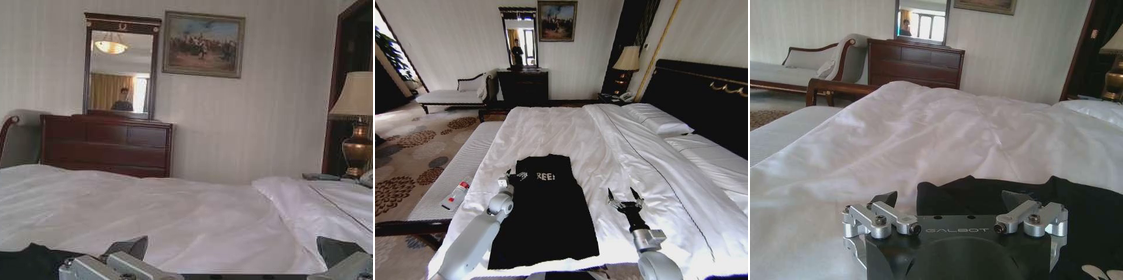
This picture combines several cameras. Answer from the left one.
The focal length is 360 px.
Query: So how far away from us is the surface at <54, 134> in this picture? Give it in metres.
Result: 3.282 m
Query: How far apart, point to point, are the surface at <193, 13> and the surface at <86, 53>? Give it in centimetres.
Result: 114.3 cm
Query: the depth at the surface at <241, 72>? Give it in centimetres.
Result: 368.2 cm
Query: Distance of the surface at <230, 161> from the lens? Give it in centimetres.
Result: 372.0 cm
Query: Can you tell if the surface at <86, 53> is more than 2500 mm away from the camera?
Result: yes
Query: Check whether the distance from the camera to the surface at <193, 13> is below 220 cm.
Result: no
